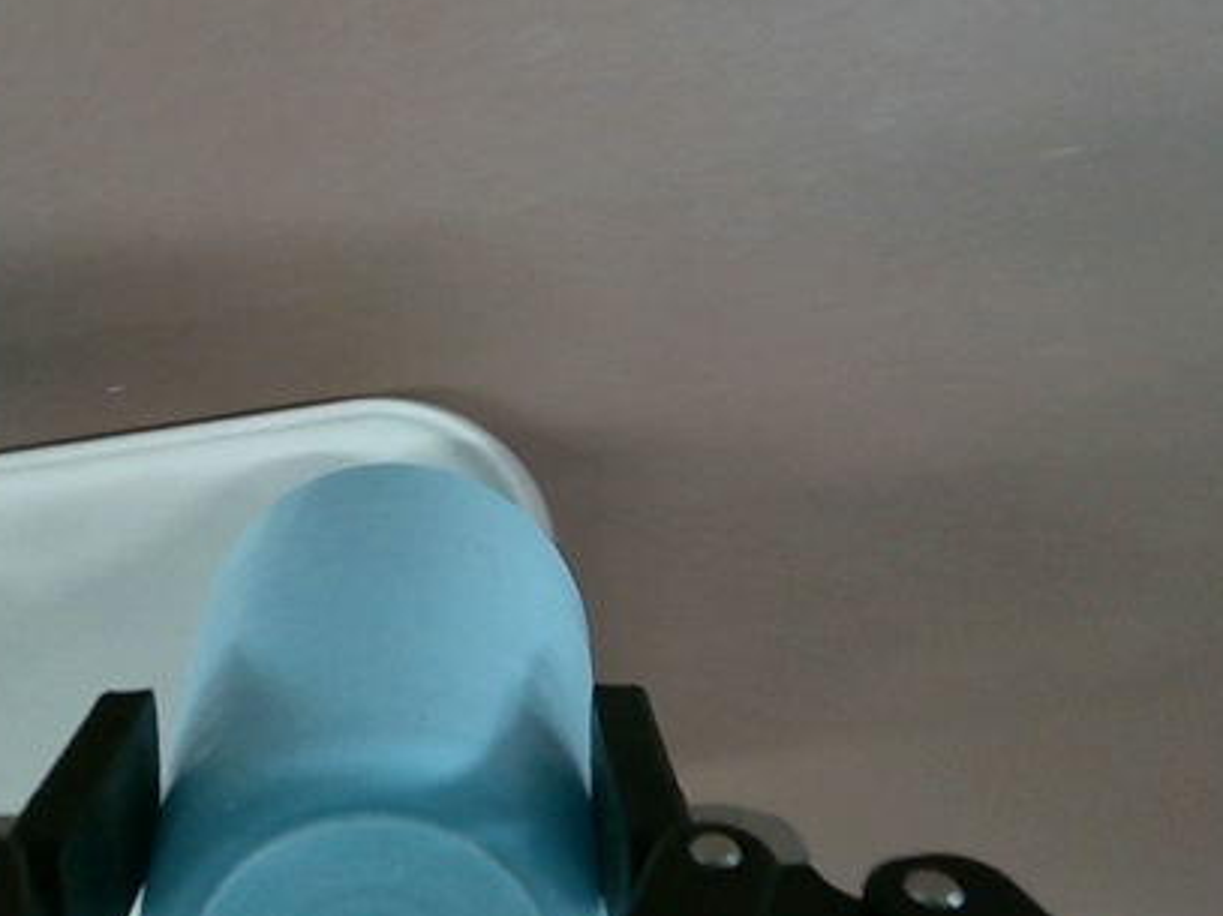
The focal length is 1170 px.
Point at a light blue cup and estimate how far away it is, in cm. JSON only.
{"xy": [371, 725], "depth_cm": 12.9}
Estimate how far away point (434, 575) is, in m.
0.163
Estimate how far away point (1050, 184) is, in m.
0.240
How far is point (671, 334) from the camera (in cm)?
24.0
